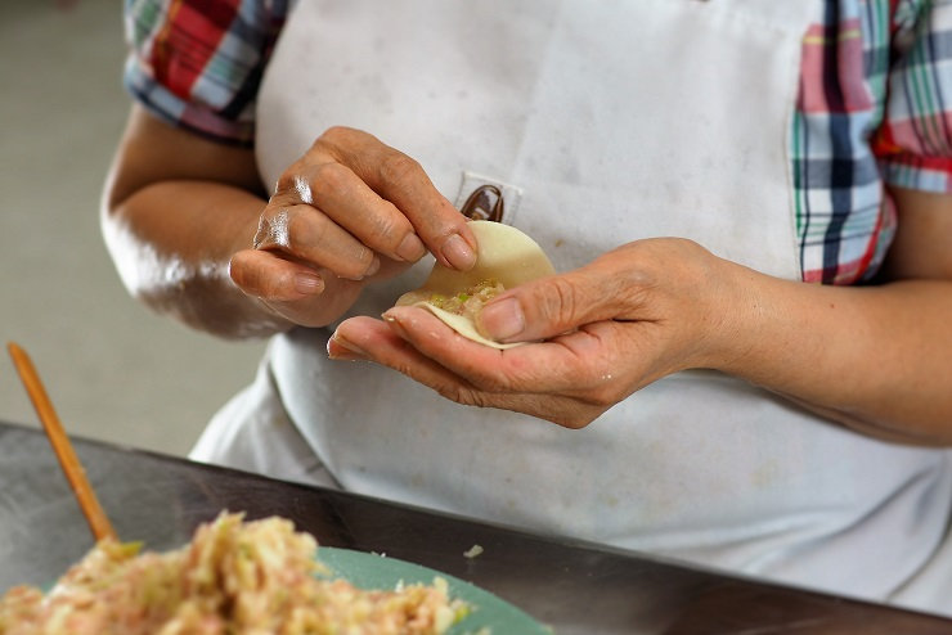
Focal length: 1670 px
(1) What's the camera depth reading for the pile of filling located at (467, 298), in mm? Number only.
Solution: 694
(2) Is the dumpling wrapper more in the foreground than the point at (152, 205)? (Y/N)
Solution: Y
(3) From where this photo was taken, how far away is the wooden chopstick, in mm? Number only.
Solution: 721
